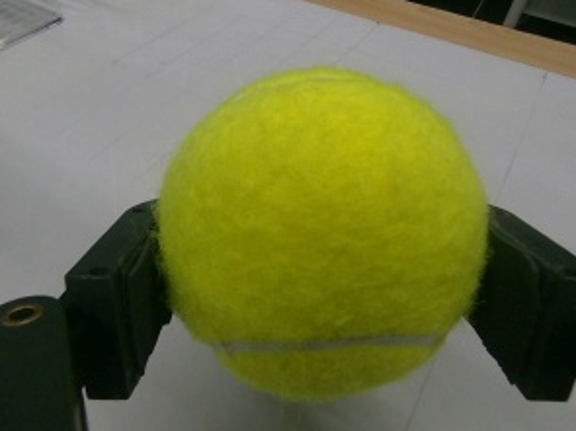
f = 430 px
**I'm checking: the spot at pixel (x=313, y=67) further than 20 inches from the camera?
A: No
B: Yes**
A

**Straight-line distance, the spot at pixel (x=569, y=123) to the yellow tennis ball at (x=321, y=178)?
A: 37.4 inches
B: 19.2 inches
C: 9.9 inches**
C

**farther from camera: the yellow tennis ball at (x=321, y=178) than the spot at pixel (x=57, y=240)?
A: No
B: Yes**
A

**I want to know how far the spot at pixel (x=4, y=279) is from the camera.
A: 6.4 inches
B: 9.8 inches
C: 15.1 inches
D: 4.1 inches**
A

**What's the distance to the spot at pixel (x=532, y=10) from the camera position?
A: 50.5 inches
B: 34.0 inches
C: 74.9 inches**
A

